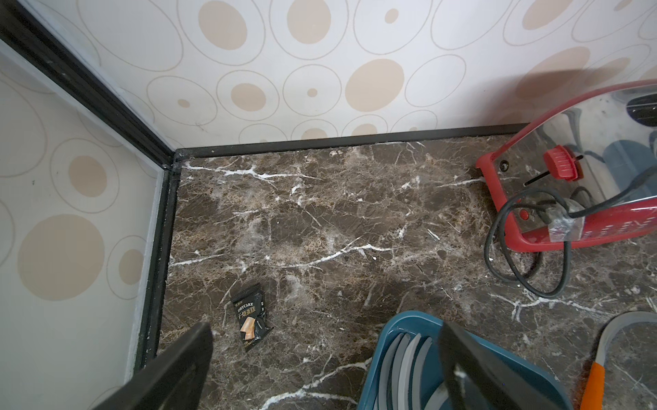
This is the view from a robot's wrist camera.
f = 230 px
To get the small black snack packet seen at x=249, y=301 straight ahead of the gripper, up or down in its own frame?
Move down.
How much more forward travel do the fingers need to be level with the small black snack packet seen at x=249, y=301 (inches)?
7.7 in.
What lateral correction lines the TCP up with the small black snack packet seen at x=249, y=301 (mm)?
From here, 119 mm to the left.
